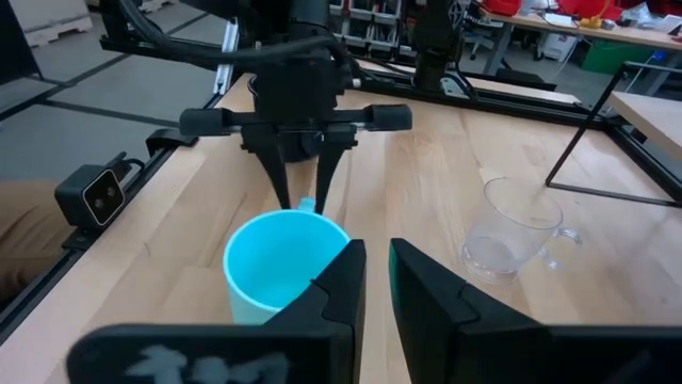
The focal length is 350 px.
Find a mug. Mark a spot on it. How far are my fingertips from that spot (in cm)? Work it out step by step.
Where the fingertips would meet: pixel (375, 252), depth ≈ 10.9 cm
Mug: pixel (488, 260), depth ≈ 34.3 cm
Forward = object depth - fingertip depth = 34.3 - 10.9 = 23.4 cm
Right of the fingertips ≈ 13.6 cm
Down from the fingertips ≈ 4.9 cm
Total distance = sqrt(forward^2 + right^2 + down^2) = sqrt(23.4^2 + 13.6^2 + 4.9^2) = 27.5 cm
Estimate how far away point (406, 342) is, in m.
0.09
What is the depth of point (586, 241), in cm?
41.4
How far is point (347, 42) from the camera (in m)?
2.10
